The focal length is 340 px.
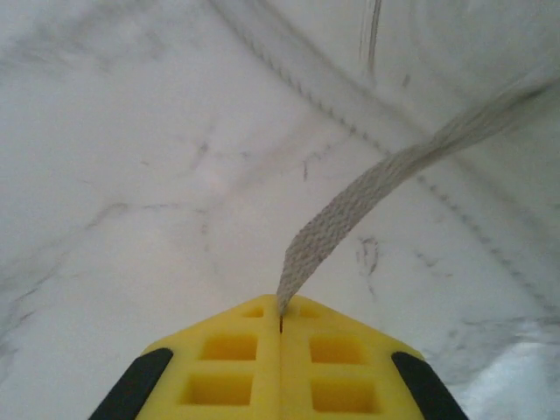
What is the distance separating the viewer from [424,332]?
0.115m

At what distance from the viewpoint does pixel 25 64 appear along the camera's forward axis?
0.454 feet

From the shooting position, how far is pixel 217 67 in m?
0.131

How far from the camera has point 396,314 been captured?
116mm

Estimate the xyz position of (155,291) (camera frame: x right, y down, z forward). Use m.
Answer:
(-0.045, 0.030, 0.125)

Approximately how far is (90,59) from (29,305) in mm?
99

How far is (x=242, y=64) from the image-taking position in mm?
130

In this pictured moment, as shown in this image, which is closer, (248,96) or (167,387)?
(167,387)

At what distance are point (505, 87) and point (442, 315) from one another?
0.079 metres

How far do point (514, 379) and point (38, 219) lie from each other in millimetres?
179

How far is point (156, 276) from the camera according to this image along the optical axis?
125mm

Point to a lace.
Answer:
[349, 206]

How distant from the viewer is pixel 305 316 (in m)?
0.081

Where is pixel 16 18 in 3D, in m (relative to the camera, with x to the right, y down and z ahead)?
(-0.109, -0.079, 0.141)

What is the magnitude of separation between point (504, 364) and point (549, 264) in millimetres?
36

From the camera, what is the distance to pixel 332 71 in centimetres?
9.8

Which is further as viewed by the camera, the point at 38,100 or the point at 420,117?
the point at 38,100

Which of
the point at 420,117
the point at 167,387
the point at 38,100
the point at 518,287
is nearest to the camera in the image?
the point at 167,387
